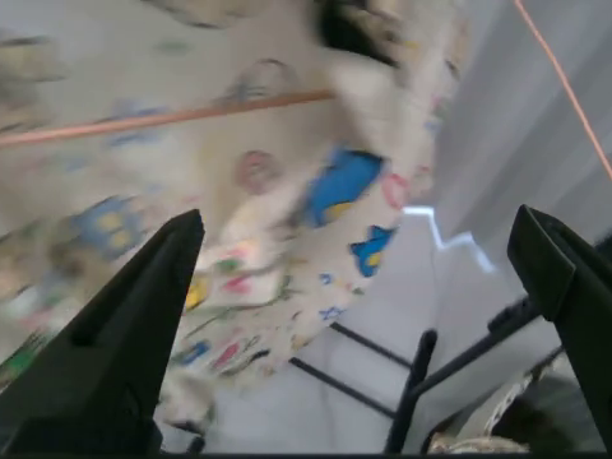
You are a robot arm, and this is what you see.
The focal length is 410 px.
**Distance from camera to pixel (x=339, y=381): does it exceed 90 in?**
nope

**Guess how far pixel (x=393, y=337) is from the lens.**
114.7 cm

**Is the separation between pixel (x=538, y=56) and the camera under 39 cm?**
nope

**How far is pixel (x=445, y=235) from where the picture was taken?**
133.8 cm

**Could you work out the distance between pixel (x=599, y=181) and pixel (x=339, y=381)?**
84.1 cm

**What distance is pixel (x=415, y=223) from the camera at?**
136.7 cm

